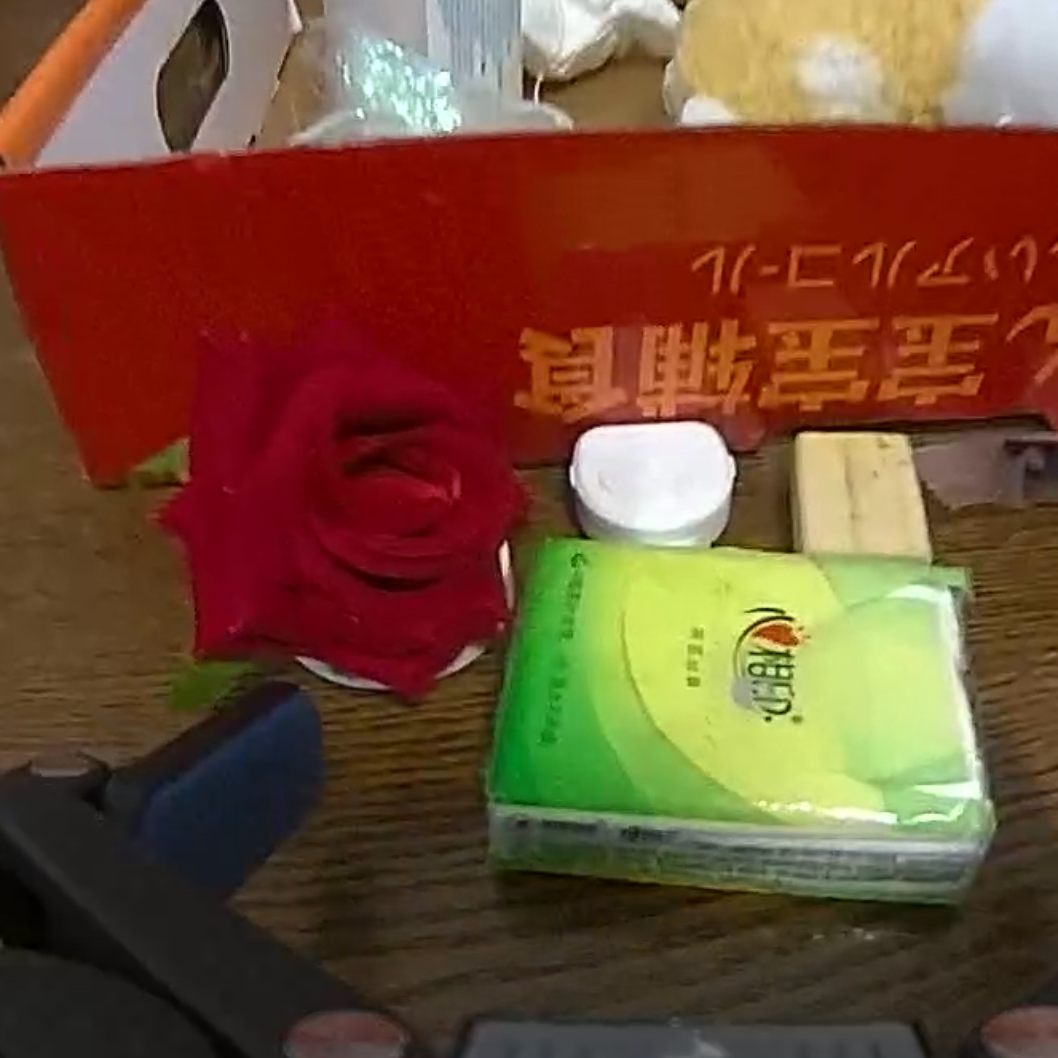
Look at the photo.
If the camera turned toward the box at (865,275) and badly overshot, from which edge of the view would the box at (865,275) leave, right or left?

Left

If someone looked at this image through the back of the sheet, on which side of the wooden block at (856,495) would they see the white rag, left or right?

Right

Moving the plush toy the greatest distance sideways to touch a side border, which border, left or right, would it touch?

Left

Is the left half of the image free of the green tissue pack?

Yes

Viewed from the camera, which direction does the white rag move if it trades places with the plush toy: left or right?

Right

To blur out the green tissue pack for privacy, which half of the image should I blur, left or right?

Right

